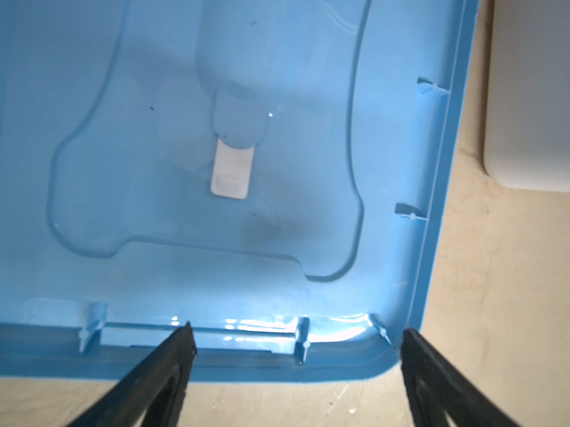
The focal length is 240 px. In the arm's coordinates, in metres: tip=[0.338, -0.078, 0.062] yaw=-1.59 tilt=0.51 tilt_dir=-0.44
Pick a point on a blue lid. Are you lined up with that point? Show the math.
Blue lid: at (189, 221)
Where the gripper would land: (277, 301)
Gap right in the image ≈ -0.046 m
Gap up in the image ≈ 0.044 m
Image right, in the arm's axes = (cos(yaw), sin(yaw)) = (cos(-1.59), sin(-1.59)) = (-0.019, -1.000)
Image up, in the arm's axes = (-sin(yaw), cos(yaw)) = (1.000, -0.019)
Move = gap right × image right + gap up × image up = -0.046 × (-0.019, -1.000) + 0.044 × (1.000, -0.019) = (0.045, 0.045) m
Goal = tip + move = (0.338, -0.078) + (0.045, 0.045) = (0.383, -0.033) m
Distance to move = √(0.045² + 0.045²) = 0.064 m
Lined up (within 0.02 m)? 0.064 ≥ 0.02, so no
